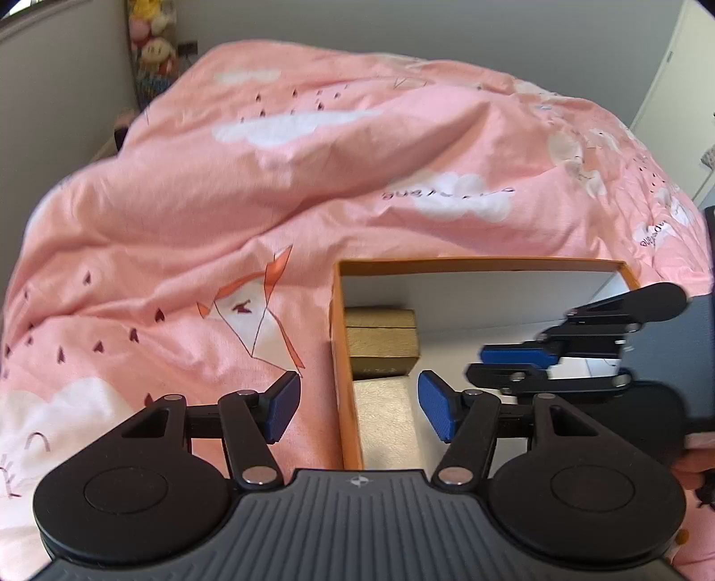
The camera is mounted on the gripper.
For the spot at pixel (389, 344) and the spot at pixel (341, 27), whose distance to the camera is larger?
The spot at pixel (341, 27)
Tell me which of the spot at pixel (97, 142) and the spot at pixel (160, 108) sits nearer to the lens.
The spot at pixel (160, 108)
distance from camera to the spot at pixel (617, 128)?
About 82.6 cm
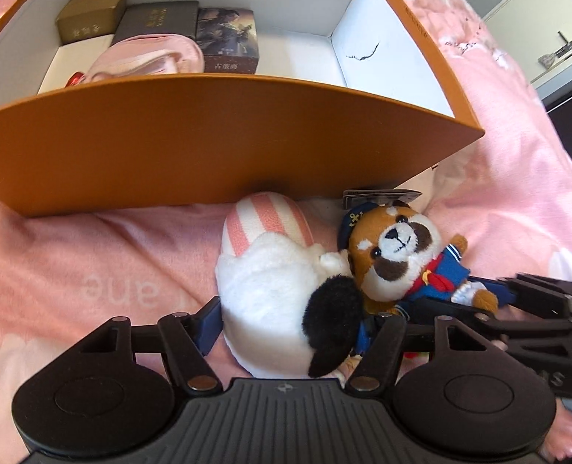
For the spot at pixel (396, 335) and the spot at pixel (425, 133), whose distance to the camera is larger?
The spot at pixel (425, 133)
Tell me which of the spot at pixel (403, 78) and the spot at pixel (268, 308) sits nearer to the lens.
The spot at pixel (268, 308)
distance from camera to the spot at pixel (322, 332)?
About 10.7 cm
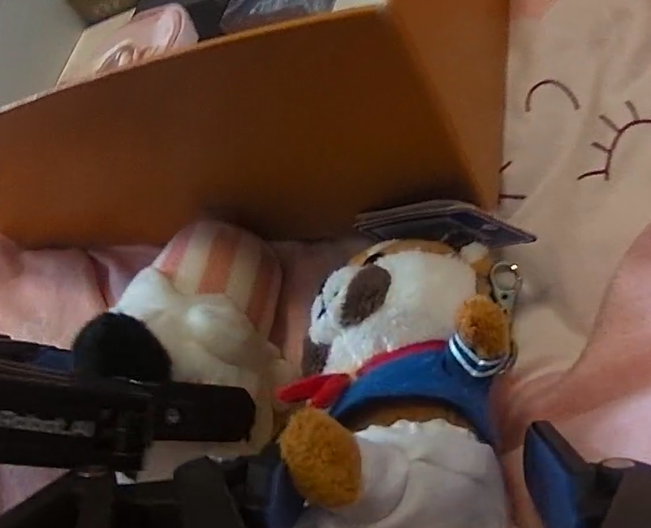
For the spot at pixel (420, 368) and the spot at pixel (359, 195), whose distance to the camera is larger?
The spot at pixel (359, 195)
Tell me which of the spot at pixel (356, 248) and the spot at pixel (622, 299) sits nearer to the lens.
The spot at pixel (622, 299)
distance from camera to the spot at pixel (322, 45)?
About 15.2 cm
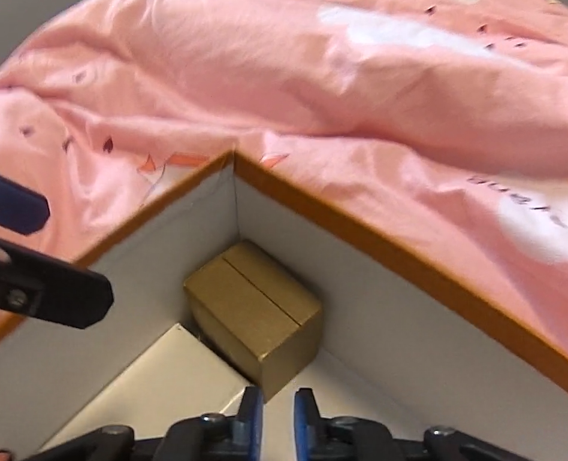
For the spot at pixel (464, 245) and the spot at pixel (10, 78), whose distance to the camera is larger?
The spot at pixel (10, 78)
Tell me which of the spot at pixel (311, 134) and the spot at pixel (47, 340) sits nearer to the lens.
The spot at pixel (47, 340)
distance from camera to the spot at pixel (493, 327)?
About 15.0 cm
